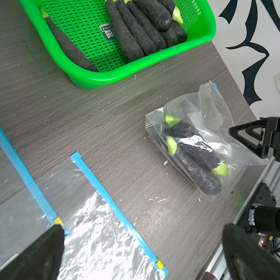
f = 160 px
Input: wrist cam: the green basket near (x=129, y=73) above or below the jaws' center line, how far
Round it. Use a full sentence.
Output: The vertical component of the green basket near (x=129, y=73)'s offset from the gripper axis, in the wrist image, is 6 cm up.
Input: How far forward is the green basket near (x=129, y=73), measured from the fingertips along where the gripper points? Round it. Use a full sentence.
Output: The remaining forward travel before the fingers are even with the green basket near (x=129, y=73) is 21 cm.
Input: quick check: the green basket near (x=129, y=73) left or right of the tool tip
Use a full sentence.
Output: Compared with the jaws, the green basket near (x=129, y=73) is off to the left.
